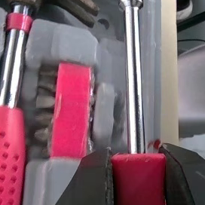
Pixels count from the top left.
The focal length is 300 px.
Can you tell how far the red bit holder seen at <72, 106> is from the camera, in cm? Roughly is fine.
Approximately 13 cm
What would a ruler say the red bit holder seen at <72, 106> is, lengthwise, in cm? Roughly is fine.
Approximately 4 cm
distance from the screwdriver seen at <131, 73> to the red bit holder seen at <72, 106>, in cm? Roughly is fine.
Approximately 4 cm
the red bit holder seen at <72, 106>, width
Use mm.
Approximately 16 mm
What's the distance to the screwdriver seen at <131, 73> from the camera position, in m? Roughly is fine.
Approximately 0.10 m
